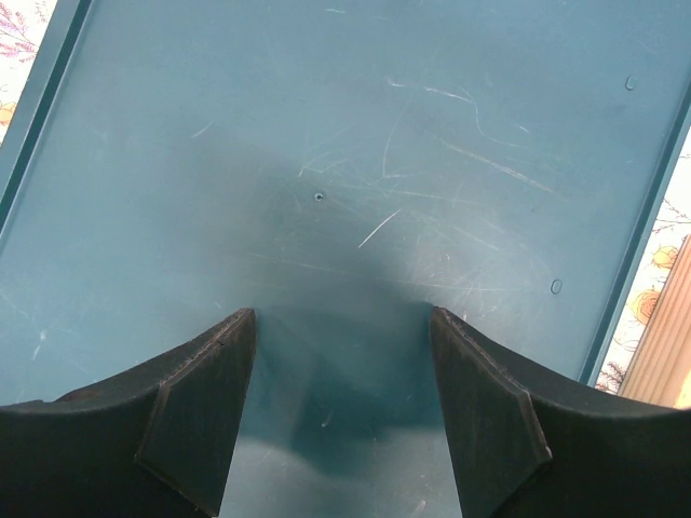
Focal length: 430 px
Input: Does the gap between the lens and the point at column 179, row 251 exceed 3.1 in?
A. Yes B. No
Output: A
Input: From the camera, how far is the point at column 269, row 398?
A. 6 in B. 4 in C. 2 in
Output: A
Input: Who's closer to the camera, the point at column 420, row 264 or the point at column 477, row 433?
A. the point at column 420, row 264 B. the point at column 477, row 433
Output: B
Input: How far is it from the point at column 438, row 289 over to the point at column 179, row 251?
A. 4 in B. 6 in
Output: A
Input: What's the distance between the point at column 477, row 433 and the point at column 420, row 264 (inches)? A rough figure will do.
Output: 3 in
